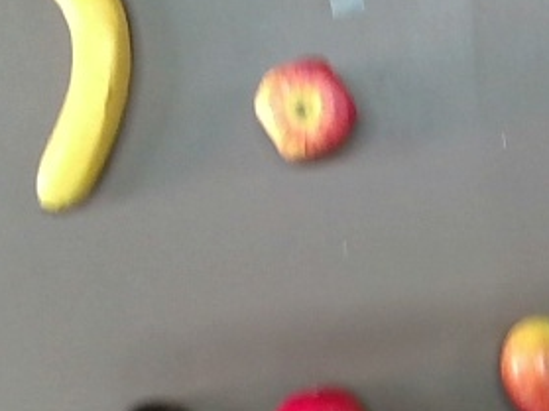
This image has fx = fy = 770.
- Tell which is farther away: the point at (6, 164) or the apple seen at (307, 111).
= point at (6, 164)
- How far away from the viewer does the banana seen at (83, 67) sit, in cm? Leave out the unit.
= 58.8
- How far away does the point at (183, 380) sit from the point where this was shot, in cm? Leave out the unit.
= 63.2
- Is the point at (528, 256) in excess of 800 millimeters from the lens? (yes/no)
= No
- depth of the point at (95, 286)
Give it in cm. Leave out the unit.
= 63.7
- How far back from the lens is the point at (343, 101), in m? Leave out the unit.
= 0.547
